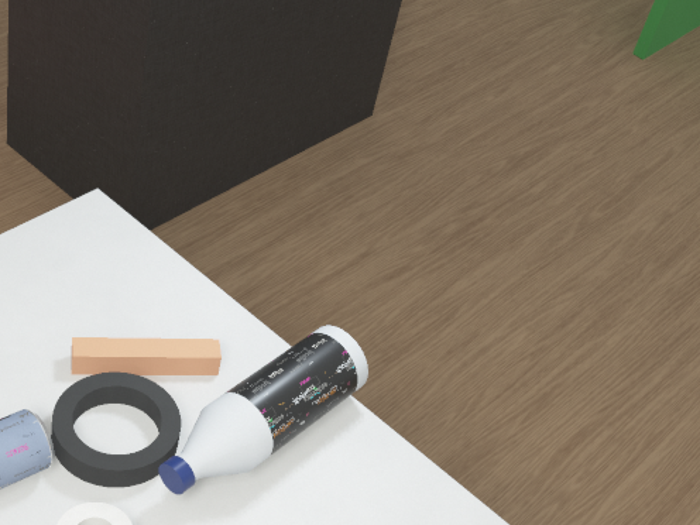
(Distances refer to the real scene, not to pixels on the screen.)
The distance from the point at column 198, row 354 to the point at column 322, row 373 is 12.2 cm.
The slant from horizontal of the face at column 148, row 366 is 90°.
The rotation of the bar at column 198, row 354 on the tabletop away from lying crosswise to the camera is 10°.
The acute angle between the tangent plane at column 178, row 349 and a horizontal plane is 0°.
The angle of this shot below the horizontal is 42°.
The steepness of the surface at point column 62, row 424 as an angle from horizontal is 0°.
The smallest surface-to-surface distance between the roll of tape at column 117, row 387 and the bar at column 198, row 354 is 1.7 cm.
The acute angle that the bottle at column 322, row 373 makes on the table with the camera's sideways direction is 49°.
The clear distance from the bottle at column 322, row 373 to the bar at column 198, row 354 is 4.2 cm.
